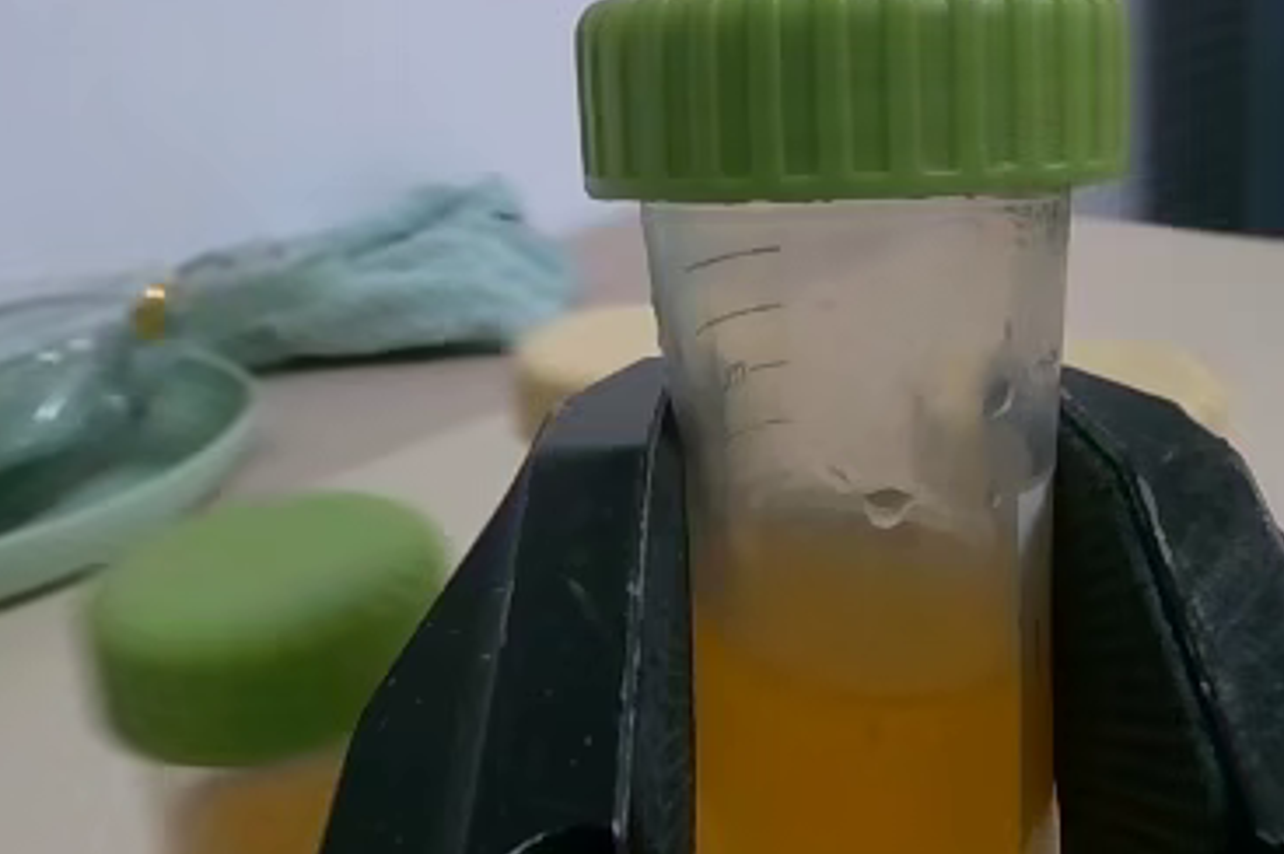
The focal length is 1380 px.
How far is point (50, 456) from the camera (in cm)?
42.4
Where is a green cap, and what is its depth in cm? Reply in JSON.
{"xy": [883, 82], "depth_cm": 7.0}
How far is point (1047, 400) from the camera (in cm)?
8.1
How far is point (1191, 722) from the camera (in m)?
0.061
